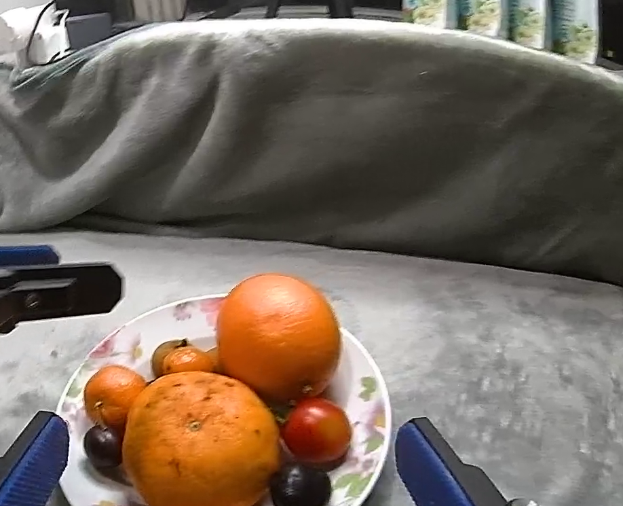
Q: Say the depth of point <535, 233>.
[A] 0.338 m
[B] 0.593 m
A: A
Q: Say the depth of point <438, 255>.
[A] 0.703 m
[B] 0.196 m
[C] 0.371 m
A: C
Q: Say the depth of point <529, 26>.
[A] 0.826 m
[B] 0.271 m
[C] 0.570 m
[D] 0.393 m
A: D
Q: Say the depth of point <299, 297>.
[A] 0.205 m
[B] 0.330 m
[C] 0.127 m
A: A
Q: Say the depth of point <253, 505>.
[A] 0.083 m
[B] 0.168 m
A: B
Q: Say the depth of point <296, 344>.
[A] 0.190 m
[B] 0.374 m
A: A
